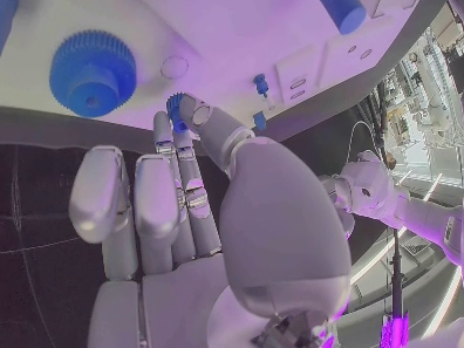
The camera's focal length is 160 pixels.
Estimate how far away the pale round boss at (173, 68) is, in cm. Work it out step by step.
Physical size ≈ 2.0 cm
Edge pixels: (165, 77), (183, 58)
Size in pixels = sqrt((183 - 165)^2 + (77 - 58)^2) = 26 px
Distance from the camera = focal length * physical size / size in pixels = 160 * 2.0 / 26 = 12.3 cm
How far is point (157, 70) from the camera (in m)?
0.112
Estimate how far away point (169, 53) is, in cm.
10.2
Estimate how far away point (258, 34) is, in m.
0.103
